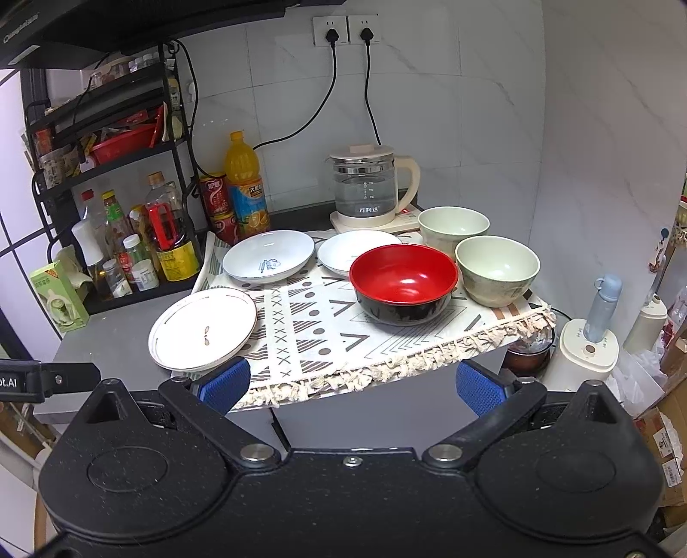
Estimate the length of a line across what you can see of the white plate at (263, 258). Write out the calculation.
Actual size ≈ 19.8 cm
Edges: (223, 266), (314, 248)
Size in the image = sqrt((314 - 223)^2 + (266 - 248)^2) = 93 px
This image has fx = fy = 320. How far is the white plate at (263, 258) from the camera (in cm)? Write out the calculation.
Distance from the camera = focal length * actual size / size in the image = 320 * 19.8 / 93 = 68.1 cm
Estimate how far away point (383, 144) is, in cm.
81.5
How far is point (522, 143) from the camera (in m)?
0.932
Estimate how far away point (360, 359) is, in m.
0.447
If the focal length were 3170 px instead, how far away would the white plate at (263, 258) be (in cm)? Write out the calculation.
Distance from the camera = focal length * actual size / size in the image = 3170 * 19.8 / 93 = 674.9 cm
